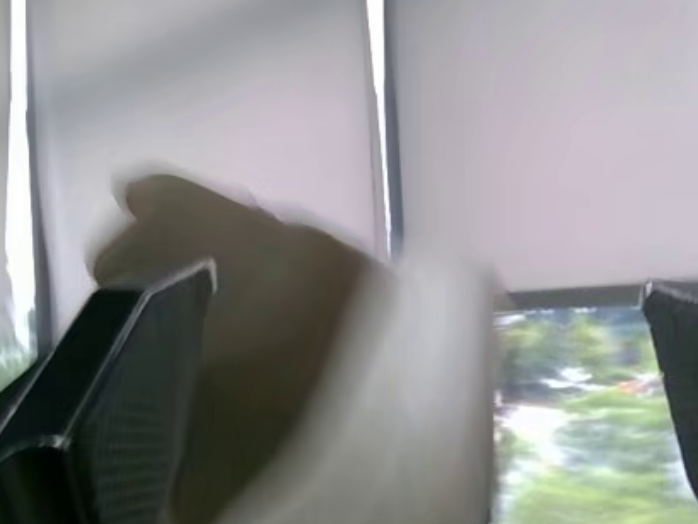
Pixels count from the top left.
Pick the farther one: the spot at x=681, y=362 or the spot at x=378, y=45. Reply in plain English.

Farther: the spot at x=378, y=45

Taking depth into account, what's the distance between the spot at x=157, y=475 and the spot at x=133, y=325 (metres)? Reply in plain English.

It's about 0.020m.

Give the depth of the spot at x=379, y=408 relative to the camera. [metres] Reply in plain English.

I'd estimate 0.141m.

